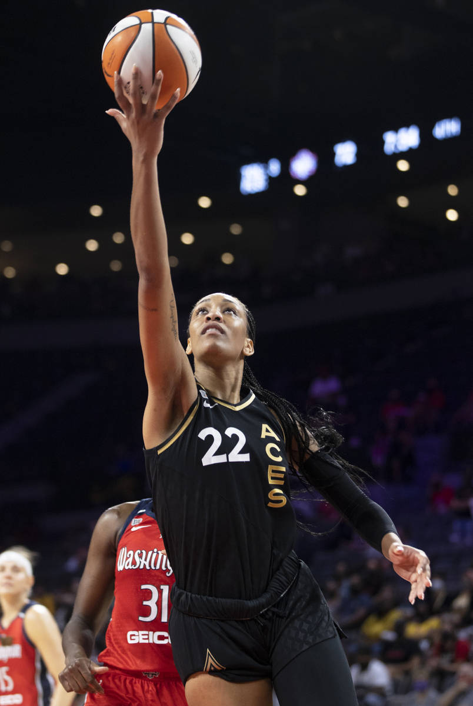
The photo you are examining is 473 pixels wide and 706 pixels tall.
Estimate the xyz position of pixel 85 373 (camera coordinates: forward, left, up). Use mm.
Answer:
(22516, 4042, -544)

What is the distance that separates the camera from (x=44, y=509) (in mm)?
18594

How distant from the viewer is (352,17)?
59.7 ft

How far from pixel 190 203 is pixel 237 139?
286cm

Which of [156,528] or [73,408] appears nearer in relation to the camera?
[156,528]

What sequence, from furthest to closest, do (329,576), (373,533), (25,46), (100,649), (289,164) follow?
(289,164), (25,46), (329,576), (100,649), (373,533)

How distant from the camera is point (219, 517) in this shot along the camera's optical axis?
2664 mm

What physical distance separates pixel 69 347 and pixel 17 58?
326 inches

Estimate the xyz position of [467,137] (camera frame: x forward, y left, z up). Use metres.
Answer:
(17.20, -4.73, 4.40)

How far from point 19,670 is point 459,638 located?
5015 millimetres

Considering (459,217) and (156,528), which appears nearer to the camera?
(156,528)

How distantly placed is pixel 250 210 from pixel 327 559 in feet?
37.6

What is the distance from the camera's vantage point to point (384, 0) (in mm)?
15086

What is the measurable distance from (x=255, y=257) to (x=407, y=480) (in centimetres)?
1030

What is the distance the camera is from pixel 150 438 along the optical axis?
9.18ft

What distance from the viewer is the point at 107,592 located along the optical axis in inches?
141

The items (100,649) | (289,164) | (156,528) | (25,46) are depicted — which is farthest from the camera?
(289,164)

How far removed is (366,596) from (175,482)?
8.41 m

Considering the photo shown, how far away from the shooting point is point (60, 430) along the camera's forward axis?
69.8 feet

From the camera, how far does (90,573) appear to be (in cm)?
358

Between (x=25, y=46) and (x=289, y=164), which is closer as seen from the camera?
(x=25, y=46)

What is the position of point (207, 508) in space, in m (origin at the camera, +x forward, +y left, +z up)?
(2.67, 0.09, -0.49)

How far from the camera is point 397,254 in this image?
19.7 meters
